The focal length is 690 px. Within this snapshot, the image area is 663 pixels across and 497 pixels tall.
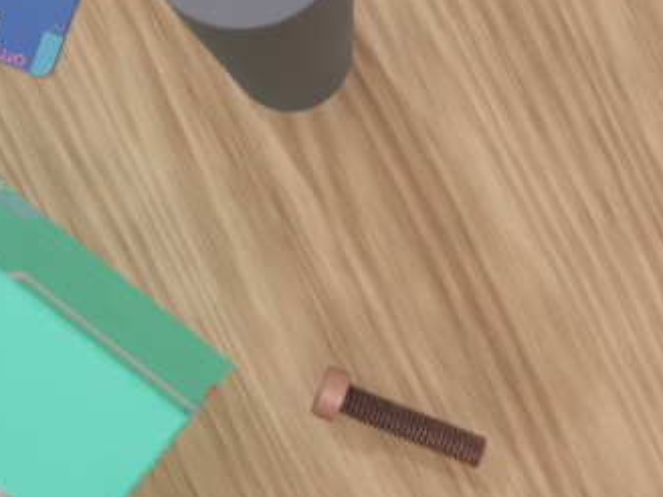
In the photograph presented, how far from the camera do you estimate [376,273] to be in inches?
6.55

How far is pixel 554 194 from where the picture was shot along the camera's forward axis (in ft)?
0.538

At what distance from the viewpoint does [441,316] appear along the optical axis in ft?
0.545

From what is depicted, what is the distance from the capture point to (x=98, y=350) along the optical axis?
12.2 centimetres

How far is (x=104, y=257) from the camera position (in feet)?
0.552

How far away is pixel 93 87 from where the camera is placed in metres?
0.167
